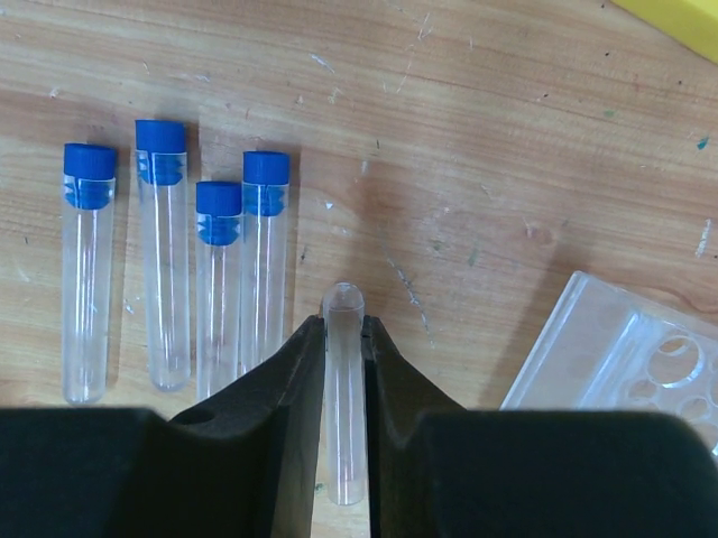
The direct distance between the blue-capped vials at <218, 258> and the tabletop at <521, 168> works out to 3.7 inches.
The real-world distance between the point at <342, 109> and the point at <227, 411> is approximately 3.6 inches.
In the depth comparison of the point at <227, 411> and the point at <184, 247>, the closer one is the point at <227, 411>.
The real-world distance between the point at <184, 247> and the point at <259, 214> is approximately 1.2 inches.
